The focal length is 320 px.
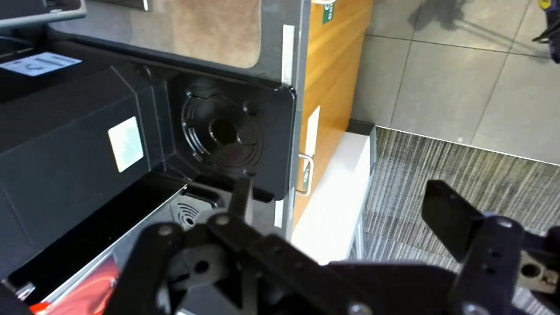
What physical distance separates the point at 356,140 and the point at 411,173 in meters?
0.34

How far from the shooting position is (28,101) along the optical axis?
37.6 centimetres

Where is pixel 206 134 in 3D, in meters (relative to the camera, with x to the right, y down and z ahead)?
(-0.128, -0.040, 0.558)

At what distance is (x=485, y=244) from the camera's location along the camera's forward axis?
0.10 metres

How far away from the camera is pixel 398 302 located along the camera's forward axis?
0.08 m

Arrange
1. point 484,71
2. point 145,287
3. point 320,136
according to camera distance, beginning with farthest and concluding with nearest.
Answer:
1. point 484,71
2. point 320,136
3. point 145,287

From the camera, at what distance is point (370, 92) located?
1.27 meters

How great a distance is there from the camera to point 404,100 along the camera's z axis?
48.85 inches

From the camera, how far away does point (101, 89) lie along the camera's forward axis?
0.45 meters

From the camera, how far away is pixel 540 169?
1173 mm

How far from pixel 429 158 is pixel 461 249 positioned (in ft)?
4.28

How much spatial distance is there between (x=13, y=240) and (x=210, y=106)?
11.93 inches

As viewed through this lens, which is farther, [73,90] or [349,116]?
[349,116]

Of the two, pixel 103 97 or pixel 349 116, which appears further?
pixel 349 116

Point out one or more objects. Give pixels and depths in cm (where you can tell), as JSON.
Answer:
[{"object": "wooden cabinet", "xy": [332, 65]}, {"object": "ringed base plate", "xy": [271, 135], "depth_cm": 50.5}, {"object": "striped carpet", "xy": [406, 175], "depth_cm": 139.3}]

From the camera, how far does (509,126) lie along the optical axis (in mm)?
1143

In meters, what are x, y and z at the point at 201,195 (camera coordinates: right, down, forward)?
(-0.158, 0.076, 0.641)
